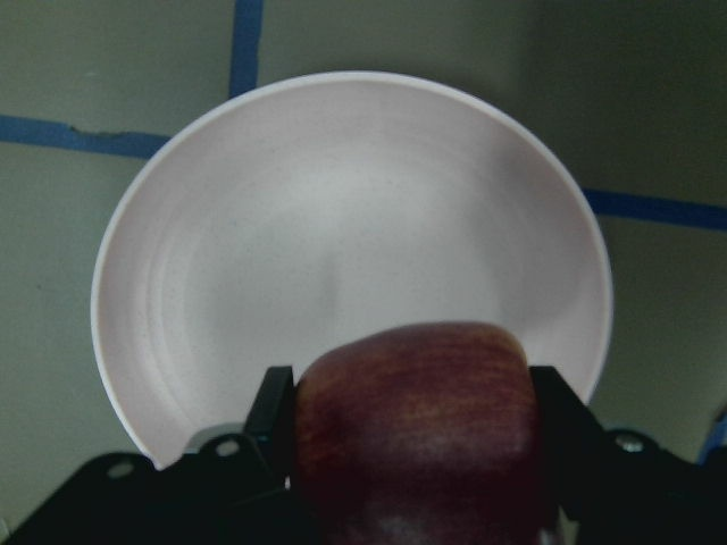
Query: In terms of distance to the camera, which is greater: the apple at (415, 421) or the bare plate at (342, 227)? Answer in a sentence.
Result: When the apple at (415, 421) and the bare plate at (342, 227) are compared by camera distance, the farther is the bare plate.
Query: If you stretched a string from the apple at (415, 421) straight to the bare plate at (342, 227), how long would it be? Reply in plain English.
Result: Straight-line distance, the apple at (415, 421) to the bare plate at (342, 227): 3.6 inches.
Query: In three-dimensional space, how far apart are the spot at pixel (544, 362) and the spot at pixel (182, 156)? Answer in a sentence.
Result: The 3D distance between the spot at pixel (544, 362) and the spot at pixel (182, 156) comes to 6.1 inches.
Query: Distance from camera to the spot at pixel (403, 414): does it exceed 10 inches?
Result: No
Query: What distance is the spot at pixel (544, 362) from the camera at? Answer in a sentence.
Result: The distance from the camera to the spot at pixel (544, 362) comes out to 8.2 inches.
